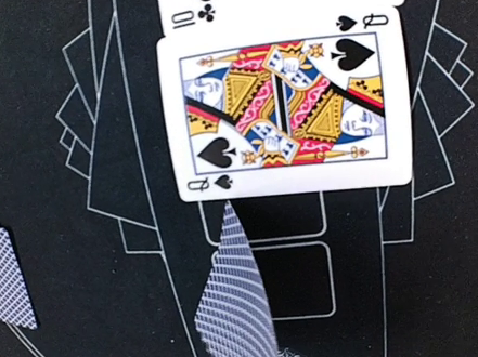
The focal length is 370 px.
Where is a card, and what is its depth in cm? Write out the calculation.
Location: (280, 108)
Opposite edges: (278, 22), (294, 192)
Span in pixels = sqrt((294 - 278)^2 + (192 - 22)^2) = 171 px
Physical span: about 5.9 cm
Depth = focal length * physical span / span in pixels = 370 * 5.9 / 171 = 12.8 cm
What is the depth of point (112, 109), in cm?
13.2
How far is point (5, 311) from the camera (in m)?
0.173
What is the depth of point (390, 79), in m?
0.112
